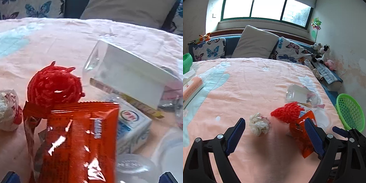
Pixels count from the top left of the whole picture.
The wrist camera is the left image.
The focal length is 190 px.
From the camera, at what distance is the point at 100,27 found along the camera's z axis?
0.542 m

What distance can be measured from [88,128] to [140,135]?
0.243ft

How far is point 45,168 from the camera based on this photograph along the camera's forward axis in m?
0.138

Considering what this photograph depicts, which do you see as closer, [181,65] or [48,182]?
[48,182]

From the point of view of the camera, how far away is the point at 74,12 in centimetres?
131.1

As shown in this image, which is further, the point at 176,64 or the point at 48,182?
the point at 176,64

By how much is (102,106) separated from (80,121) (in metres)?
0.029

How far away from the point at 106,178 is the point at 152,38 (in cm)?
43.9

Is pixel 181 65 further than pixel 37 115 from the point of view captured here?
Yes

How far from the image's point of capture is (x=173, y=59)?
400mm

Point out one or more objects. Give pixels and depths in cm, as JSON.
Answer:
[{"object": "orange snack wrapper", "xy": [78, 161], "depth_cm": 13.8}]

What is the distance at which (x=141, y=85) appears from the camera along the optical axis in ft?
0.864

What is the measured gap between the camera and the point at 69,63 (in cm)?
38.2

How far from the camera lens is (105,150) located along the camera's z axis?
14.7 centimetres

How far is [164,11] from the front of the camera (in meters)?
1.076

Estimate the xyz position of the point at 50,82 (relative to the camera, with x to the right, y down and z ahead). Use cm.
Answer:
(-4.0, -0.9, 18.9)

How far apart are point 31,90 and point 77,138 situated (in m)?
0.073

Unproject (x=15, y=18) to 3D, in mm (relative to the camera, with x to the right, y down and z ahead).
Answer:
(-569, -572, 1331)
